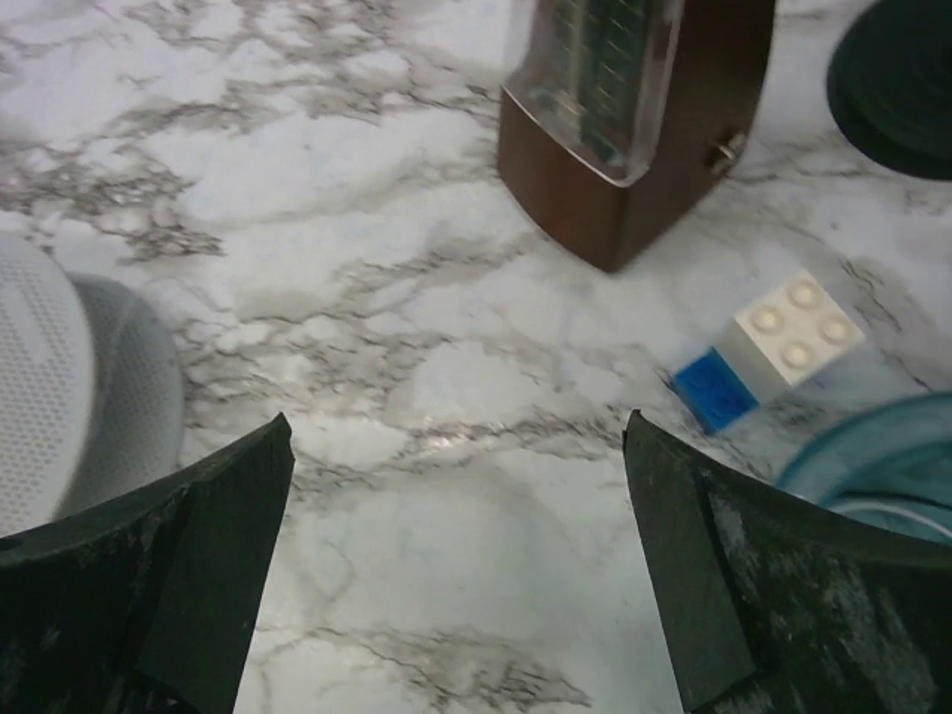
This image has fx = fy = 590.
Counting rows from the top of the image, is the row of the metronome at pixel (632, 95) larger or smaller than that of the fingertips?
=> The row number is smaller for the metronome at pixel (632, 95).
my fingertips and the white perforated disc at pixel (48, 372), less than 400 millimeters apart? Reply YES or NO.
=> YES
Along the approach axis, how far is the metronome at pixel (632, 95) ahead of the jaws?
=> Something like 127 millimeters.
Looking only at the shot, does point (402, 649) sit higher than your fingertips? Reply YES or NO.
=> NO.
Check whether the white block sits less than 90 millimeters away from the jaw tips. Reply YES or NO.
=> NO
